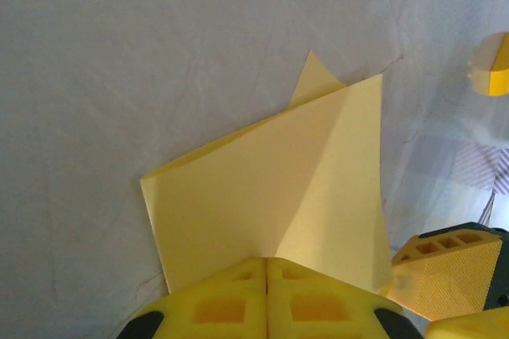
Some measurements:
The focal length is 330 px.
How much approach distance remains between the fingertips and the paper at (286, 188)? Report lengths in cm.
approximately 1.2 centimeters

